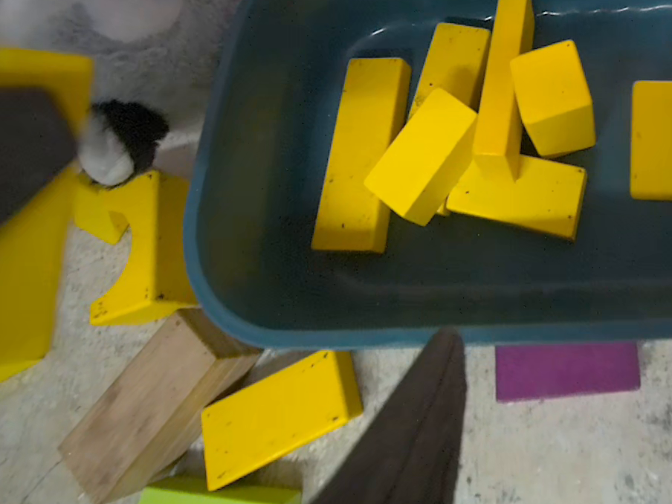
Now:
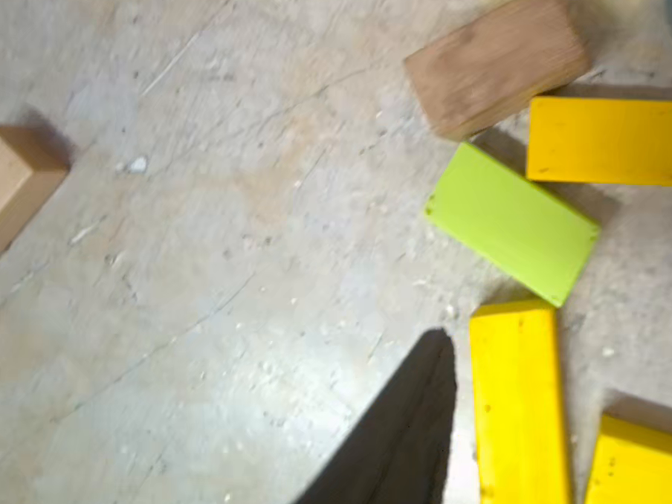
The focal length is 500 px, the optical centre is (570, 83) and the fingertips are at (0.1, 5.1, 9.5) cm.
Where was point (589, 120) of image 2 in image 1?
[251, 407]
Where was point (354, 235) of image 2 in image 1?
out of view
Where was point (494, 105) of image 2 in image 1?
[149, 445]
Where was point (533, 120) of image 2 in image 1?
[206, 432]
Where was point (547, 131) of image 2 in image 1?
[219, 436]
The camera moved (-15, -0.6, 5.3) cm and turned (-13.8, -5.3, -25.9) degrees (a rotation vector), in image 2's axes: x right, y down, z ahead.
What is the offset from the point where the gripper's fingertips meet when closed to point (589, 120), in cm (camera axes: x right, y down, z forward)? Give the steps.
Same point in image 1: (251, 407)
Lens distortion: small
Corrected for the turn = (251, 407) rotated by (13.8, 5.3, 25.9) degrees = (265, 115)
Shift in x = 265 - 589 = -324 px
Pixels from centre = 265 - 570 = -305 px
Depth = (focal length * move right - pixels from centre * move ahead) / shift = (500 * (-15) - (-305) * 5.3) / (-324) = (-7500 - (-1616.5)) / (-324) = -5883.5 / (-324) = 18.2 cm
Right of the camera = (x - centre x) * depth / focal length = (589 - 570) * 18.2 / 500 = 0.7 cm
Down from the camera = (y - centre y) * depth / focal length = (120 - 83) * 18.2 / 500 = 1.3 cm
Offset = (right, down, depth) - fingertips = (0.7, 1.3, 18.2) - (0.1, 5.1, 9.5) = (0.6, -3.8, 8.7) cm
Is that point where the fingertips would close? no
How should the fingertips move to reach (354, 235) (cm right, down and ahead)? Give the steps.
Same point in image 1: out of view, so can't triangulate
Estimated depth ≈ 19.5 cm
Right of the camera ≈ -8.4 cm
Down from the camera ≈ 5.5 cm
Offset = (right, down, depth) - fingertips = (-8.4, 5.5, 19.5) - (0.1, 5.1, 9.5) = (-8.5, 0.4, 10.0) cm
Is that point where the fingertips would close? no
